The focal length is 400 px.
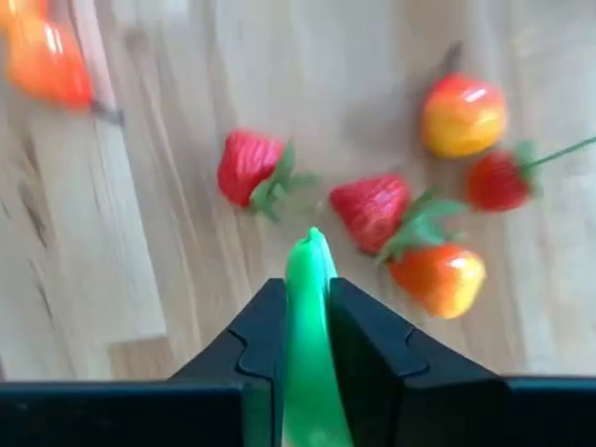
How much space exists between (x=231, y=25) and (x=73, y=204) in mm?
112

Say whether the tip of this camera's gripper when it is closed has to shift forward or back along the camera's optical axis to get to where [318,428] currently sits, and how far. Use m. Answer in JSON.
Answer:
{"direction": "back", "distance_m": 0.023}

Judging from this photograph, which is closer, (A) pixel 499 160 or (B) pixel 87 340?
(A) pixel 499 160

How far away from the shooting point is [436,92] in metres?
0.167

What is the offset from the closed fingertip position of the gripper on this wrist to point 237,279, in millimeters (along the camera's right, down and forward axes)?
(-32, 8, 78)

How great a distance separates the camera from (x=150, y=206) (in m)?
0.186

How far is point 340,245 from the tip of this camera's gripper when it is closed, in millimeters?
79

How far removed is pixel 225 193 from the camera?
0.532 feet

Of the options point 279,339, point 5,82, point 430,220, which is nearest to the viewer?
point 279,339

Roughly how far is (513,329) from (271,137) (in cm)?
14.2

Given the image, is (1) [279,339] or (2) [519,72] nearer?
(1) [279,339]

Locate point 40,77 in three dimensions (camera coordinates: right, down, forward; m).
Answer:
(-0.105, -0.060, 0.156)

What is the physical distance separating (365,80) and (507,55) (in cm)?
6.3

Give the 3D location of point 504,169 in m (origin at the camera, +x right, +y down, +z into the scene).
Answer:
(0.083, -0.022, 0.167)

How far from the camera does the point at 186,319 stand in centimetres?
18.9

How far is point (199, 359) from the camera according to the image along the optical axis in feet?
0.205

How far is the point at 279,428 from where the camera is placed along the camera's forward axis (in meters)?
0.075

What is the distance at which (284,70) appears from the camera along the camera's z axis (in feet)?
0.597

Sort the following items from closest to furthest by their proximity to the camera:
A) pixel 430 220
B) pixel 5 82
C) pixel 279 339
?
pixel 279 339, pixel 430 220, pixel 5 82

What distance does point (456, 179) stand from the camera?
18.4 centimetres

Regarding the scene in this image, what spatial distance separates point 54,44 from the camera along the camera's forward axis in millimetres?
159

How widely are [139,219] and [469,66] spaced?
16.6 centimetres

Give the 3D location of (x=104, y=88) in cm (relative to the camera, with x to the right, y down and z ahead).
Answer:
(-9.1, -6.3, 18.2)

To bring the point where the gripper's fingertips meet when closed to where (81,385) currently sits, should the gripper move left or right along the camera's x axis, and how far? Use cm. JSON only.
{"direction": "left", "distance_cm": 2.3}

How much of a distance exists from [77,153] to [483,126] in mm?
178
